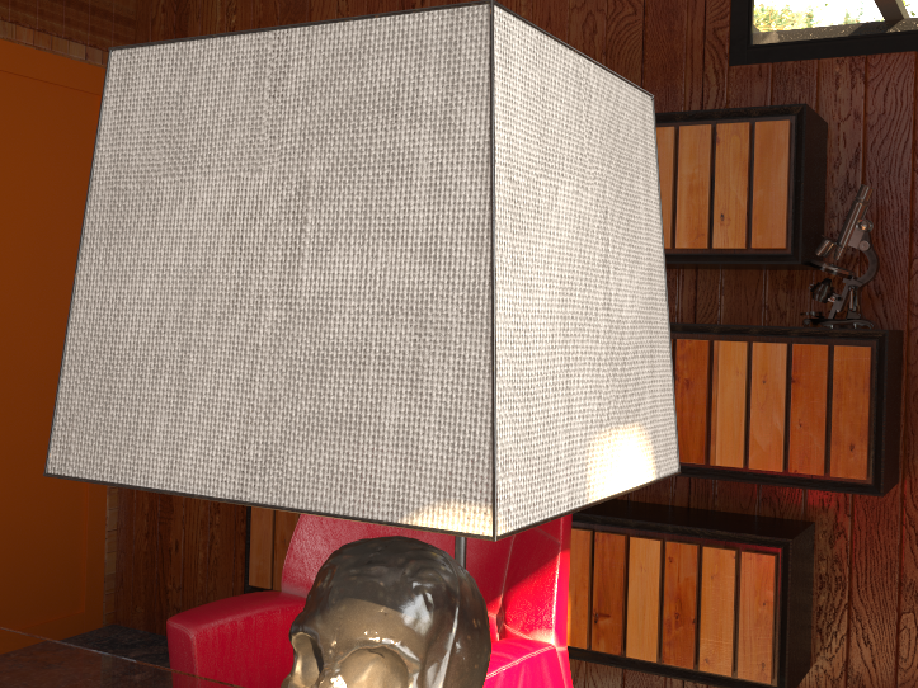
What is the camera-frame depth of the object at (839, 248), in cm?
277.1
